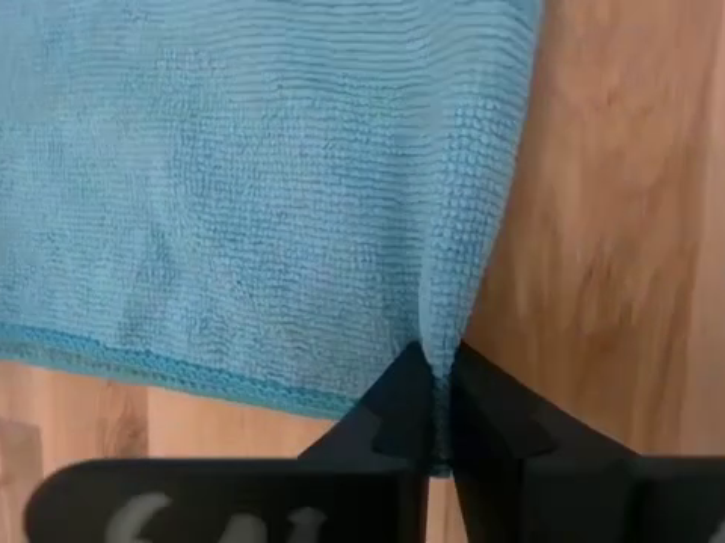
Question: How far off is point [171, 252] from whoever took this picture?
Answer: 126mm.

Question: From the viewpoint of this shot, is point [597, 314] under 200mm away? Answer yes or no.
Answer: Yes.

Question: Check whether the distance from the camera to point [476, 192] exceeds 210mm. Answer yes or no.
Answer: No.

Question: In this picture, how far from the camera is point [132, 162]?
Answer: 128mm.

